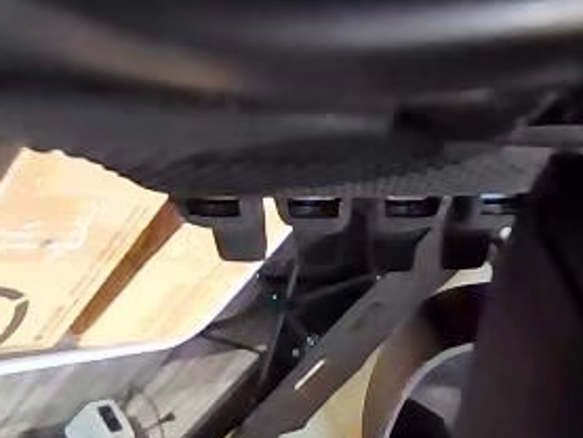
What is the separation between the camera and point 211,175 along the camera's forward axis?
76 millimetres

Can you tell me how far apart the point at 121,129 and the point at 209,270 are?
607 millimetres

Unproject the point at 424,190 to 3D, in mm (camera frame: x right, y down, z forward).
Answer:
(20, -4, 95)

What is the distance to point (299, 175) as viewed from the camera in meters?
0.076

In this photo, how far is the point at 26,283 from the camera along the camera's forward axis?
0.525 meters

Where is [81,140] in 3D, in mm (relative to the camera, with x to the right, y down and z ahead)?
(-20, -7, 65)

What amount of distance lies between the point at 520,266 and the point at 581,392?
0.043 ft

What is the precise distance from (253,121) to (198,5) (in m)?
0.013

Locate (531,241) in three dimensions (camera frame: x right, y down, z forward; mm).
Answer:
(22, 2, 56)

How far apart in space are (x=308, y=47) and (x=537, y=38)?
0.058 feet

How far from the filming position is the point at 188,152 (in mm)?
68

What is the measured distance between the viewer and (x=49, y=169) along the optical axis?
45.2 centimetres

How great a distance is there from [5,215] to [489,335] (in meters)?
0.455

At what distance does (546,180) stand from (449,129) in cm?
1.1

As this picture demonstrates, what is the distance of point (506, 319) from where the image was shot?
0.058m

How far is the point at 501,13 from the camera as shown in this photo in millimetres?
48

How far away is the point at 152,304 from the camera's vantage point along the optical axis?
64.5 cm

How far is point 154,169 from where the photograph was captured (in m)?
0.073
